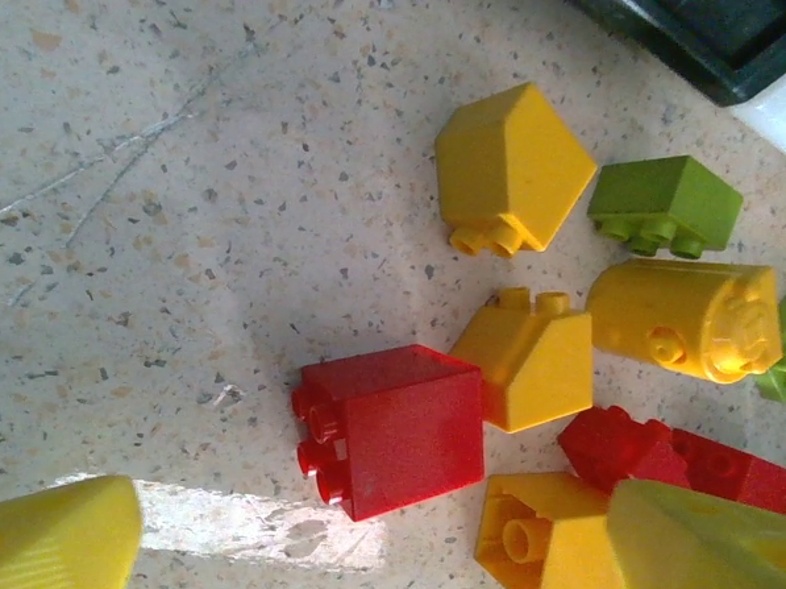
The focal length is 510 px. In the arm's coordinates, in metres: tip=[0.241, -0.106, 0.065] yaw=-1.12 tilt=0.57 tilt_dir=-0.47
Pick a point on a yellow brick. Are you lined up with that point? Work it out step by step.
Yellow brick: pixel (532, 356)
Spot straight below the gripper: (296, 427)
Error right in the picture ≈ 0.060 m
Error up in the picture ≈ 0.016 m
Picture right, in the arm's axes = (cos(yaw), sin(yaw)) = (cos(-1.12), sin(-1.12)) = (0.436, -0.900)
Picture up, in the arm's axes = (-sin(yaw), cos(yaw)) = (0.900, 0.436)
Move = error right × picture right + error up × picture up = 0.060 × (0.436, -0.900) + 0.016 × (0.900, 0.436) = (0.041, -0.047) m
Goal = tip + move = (0.241, -0.106) + (0.041, -0.047) = (0.282, -0.153) m
Length of the move = √(0.041² + (-0.047)²) = 0.062 m
Lined up (within 0.02 m)? 0.062 ≥ 0.02, so no
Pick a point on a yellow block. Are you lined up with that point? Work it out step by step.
Yellow block: pixel (515, 170)
Spot straight below the gripper: (296, 427)
Error right in the picture ≈ 0.051 m
Error up in the picture ≈ 0.064 m
Picture right, in the arm's axes = (cos(yaw), sin(yaw)) = (cos(-1.12), sin(-1.12)) = (0.436, -0.900)
Picture up, in the arm's axes = (-sin(yaw), cos(yaw)) = (0.900, 0.436)
Move = error right × picture right + error up × picture up = 0.051 × (0.436, -0.900) + 0.064 × (0.900, 0.436) = (0.080, -0.018) m
Goal = tip + move = (0.241, -0.106) + (0.080, -0.018) = (0.321, -0.124) m
Length of the move = √(0.080² + (-0.018)²) = 0.082 m
Lined up (within 0.02 m)? 0.082 ≥ 0.02, so no
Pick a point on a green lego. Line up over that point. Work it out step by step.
Green lego: pixel (652, 204)
Spot straight below the gripper: (296, 427)
Error right in the picture ≈ 0.112 m
Error up in the picture ≈ 0.058 m
Picture right, in the arm's axes = (cos(yaw), sin(yaw)) = (cos(-1.12), sin(-1.12)) = (0.436, -0.900)
Picture up, in the arm's axes = (-sin(yaw), cos(yaw)) = (0.900, 0.436)
Move = error right × picture right + error up × picture up = 0.112 × (0.436, -0.900) + 0.058 × (0.900, 0.436) = (0.101, -0.076) m
Goal = tip + move = (0.241, -0.106) + (0.101, -0.076) = (0.342, -0.182) m
Length of the move = √(0.101² + (-0.076)²) = 0.126 m
Lined up before moving (within 0.02 m)? 0.126 ≥ 0.02, so no
